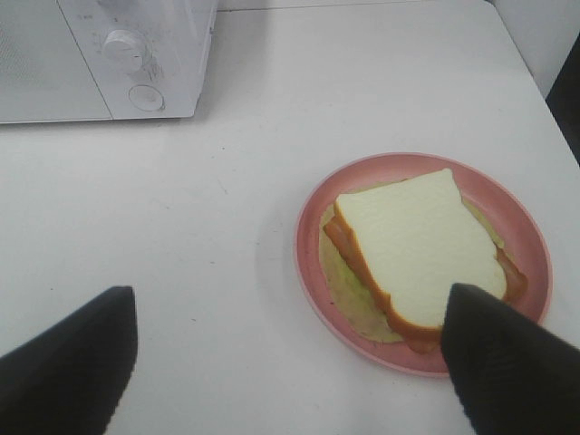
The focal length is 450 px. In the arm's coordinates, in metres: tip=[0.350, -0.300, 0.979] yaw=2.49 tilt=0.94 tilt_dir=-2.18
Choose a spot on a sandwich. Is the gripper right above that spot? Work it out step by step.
Sandwich: pixel (413, 240)
Spot straight below the gripper: (301, 429)
Error right in the image ≈ 0.091 m
Error up in the image ≈ 0.128 m
Image right, in the arm's axes = (cos(yaw), sin(yaw)) = (cos(2.49), sin(2.49)) = (-0.795, 0.606)
Image up, in the arm's axes = (-sin(yaw), cos(yaw)) = (-0.606, -0.795)
Move = error right × image right + error up × image up = 0.091 × (-0.795, 0.606) + 0.128 × (-0.606, -0.795) = (-0.150, -0.047) m
Goal = tip + move = (0.350, -0.300) + (-0.150, -0.047) = (0.200, -0.347) m
Distance to move = √((-0.150)² + (-0.047)²) = 0.157 m
Lined up (within 0.02 m)? 0.157 ≥ 0.02, so no
